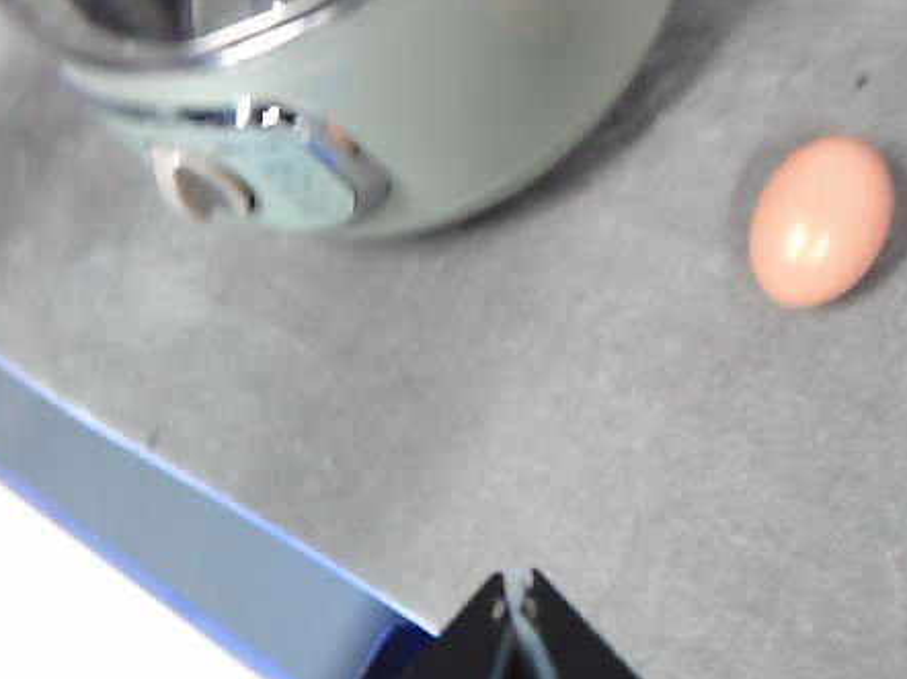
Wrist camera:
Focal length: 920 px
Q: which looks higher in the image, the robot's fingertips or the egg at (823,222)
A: The egg at (823,222)
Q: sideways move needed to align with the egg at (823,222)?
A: 10.0 centimeters to the right
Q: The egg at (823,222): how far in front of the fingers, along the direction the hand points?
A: 18.8 centimeters
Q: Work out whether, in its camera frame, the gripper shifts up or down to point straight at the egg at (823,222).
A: Up
